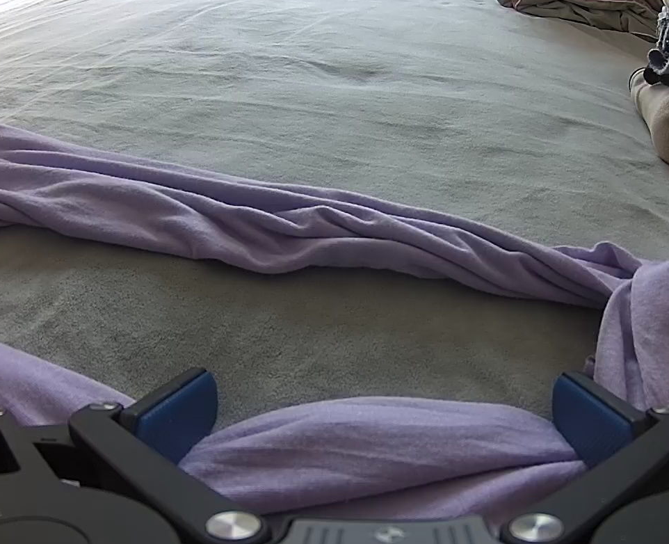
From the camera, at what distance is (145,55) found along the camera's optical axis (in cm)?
44.9

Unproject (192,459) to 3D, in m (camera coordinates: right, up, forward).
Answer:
(-0.035, -0.045, 0.115)

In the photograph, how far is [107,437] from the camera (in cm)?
7.7

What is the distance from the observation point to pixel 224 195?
0.697ft

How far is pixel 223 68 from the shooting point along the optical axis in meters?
0.413

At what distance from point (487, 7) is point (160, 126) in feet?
2.300

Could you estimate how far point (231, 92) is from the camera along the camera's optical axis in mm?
365

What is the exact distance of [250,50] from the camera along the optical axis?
461 mm

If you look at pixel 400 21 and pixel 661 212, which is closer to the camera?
pixel 661 212

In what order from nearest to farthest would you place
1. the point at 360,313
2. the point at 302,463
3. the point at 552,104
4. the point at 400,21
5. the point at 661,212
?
the point at 302,463 → the point at 360,313 → the point at 661,212 → the point at 552,104 → the point at 400,21

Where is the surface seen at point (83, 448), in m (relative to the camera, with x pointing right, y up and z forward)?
(-0.043, -0.030, 0.076)

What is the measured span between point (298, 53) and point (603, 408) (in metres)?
0.430

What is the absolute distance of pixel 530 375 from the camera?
0.507 feet

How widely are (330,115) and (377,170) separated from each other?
0.260 ft

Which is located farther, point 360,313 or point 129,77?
point 129,77

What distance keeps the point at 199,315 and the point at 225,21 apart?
0.536 metres

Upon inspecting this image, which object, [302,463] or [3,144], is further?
[3,144]

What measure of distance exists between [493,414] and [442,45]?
1.526ft

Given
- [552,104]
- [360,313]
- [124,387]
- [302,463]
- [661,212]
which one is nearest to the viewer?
[302,463]

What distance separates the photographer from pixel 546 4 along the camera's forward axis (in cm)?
78.5

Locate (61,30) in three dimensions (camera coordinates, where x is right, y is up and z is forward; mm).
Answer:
(-392, 330, 596)

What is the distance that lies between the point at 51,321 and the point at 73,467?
10.7 centimetres

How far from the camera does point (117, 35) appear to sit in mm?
542
